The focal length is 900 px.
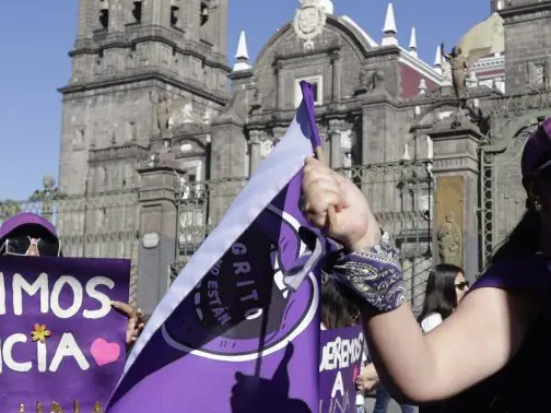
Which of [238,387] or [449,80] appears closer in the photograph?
[238,387]

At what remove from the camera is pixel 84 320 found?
14.0 feet

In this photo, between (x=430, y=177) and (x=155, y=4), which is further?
(x=155, y=4)

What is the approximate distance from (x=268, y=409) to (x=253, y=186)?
79cm

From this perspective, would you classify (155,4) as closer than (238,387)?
No

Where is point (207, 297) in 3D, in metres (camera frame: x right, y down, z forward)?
(-0.21, 0.28, 2.81)

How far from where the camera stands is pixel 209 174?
40.5 metres

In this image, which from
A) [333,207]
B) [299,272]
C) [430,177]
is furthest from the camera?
[430,177]

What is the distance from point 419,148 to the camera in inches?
1360

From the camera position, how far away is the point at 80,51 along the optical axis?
43.4 m

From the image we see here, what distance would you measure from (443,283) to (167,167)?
453 inches

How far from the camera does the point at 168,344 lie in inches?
106

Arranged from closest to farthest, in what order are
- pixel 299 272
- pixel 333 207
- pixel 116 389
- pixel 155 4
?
pixel 333 207
pixel 299 272
pixel 116 389
pixel 155 4

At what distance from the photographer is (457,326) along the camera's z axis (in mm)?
1712

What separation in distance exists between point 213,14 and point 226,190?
77.2 feet

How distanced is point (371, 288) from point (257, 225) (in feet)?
4.53

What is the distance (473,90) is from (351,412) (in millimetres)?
28279

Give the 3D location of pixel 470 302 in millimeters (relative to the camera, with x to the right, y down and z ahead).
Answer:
(393, 193, 1782)

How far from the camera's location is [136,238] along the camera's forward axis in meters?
17.8

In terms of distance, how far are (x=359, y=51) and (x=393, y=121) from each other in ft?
15.5

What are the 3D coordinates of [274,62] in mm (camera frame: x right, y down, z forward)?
(2, -6571, 41241)

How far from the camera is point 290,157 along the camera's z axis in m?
2.57

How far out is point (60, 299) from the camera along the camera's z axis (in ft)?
13.9
